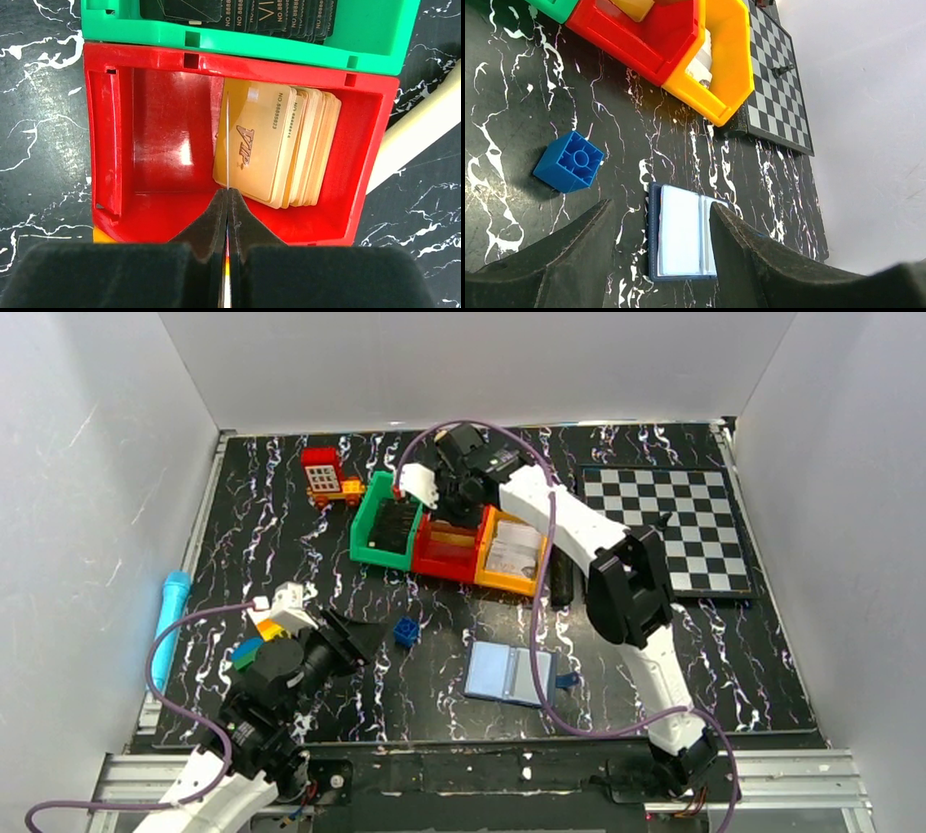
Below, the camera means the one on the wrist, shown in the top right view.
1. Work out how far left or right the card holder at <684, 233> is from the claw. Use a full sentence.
The lateral shift required before the jaws line up with the card holder at <684, 233> is 0.023 metres right.
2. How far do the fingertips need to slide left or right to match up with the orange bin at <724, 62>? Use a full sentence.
The side-to-side move that centers the gripper on the orange bin at <724, 62> is 0.086 metres right.
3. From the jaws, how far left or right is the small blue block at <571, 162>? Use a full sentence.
Seen from the wrist camera, the small blue block at <571, 162> is offset from the fingertips by 0.069 metres left.
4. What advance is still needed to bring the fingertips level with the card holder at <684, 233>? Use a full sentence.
The gripper's remaining advance to be level with the card holder at <684, 233> is 0.096 metres.
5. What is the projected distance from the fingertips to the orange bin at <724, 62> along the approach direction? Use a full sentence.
To be level with the orange bin at <724, 62>, the gripper must still advance 0.328 metres.
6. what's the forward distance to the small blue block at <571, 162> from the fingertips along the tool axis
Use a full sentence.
The gripper's remaining advance to be level with the small blue block at <571, 162> is 0.076 metres.
